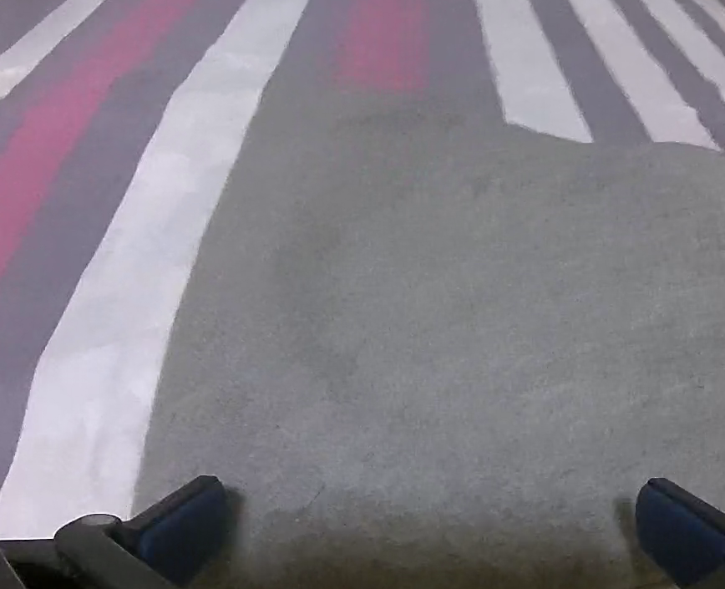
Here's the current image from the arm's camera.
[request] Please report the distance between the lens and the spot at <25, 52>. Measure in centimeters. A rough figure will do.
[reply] 43 cm.
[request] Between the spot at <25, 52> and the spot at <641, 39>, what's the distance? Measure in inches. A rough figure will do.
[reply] 22 in.
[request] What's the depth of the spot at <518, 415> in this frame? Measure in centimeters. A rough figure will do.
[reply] 17 cm.
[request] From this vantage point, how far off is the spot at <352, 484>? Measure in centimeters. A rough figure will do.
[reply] 15 cm.
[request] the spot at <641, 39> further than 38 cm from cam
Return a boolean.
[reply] True
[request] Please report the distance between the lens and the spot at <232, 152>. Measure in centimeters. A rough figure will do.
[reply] 33 cm.
